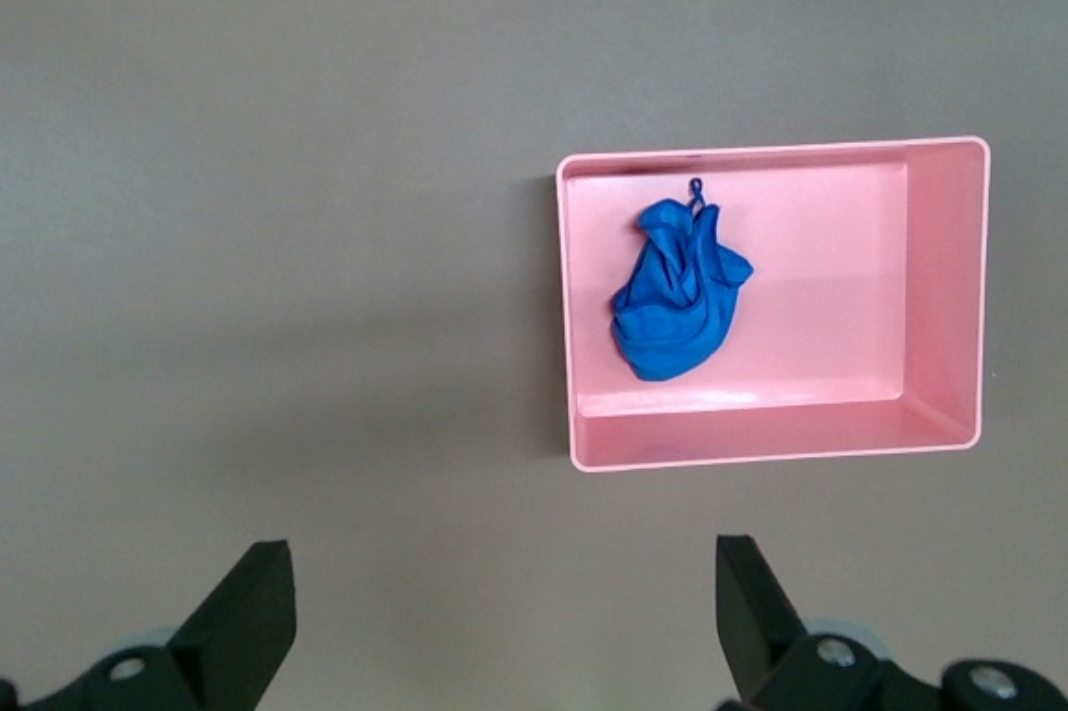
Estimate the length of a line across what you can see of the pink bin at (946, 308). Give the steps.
True span: about 33.2 cm
Opposite edges: (563, 314), (983, 295)
Apparent span = sqrt((983 - 563)^2 + (314 - 295)^2) = 420 px
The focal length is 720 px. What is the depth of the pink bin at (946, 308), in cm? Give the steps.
Distance from the camera = focal length * true span / apparent span = 720 * 33.2 / 420 = 56.9 cm
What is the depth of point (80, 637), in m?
0.670
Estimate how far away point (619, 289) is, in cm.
62.8
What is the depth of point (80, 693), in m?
0.100
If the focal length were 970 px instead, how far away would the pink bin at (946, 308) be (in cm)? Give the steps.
Distance from the camera = focal length * true span / apparent span = 970 * 33.2 / 420 = 76.7 cm
